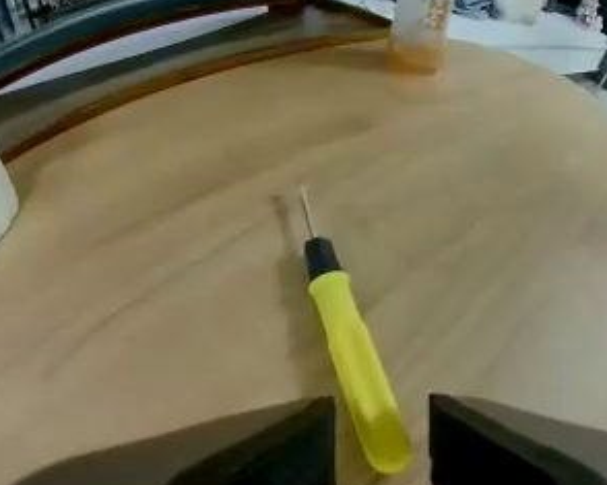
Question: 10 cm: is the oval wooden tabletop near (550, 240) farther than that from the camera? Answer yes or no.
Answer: Yes

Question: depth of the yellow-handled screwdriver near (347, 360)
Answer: 11.5 cm

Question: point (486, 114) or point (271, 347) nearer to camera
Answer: Point (271, 347)

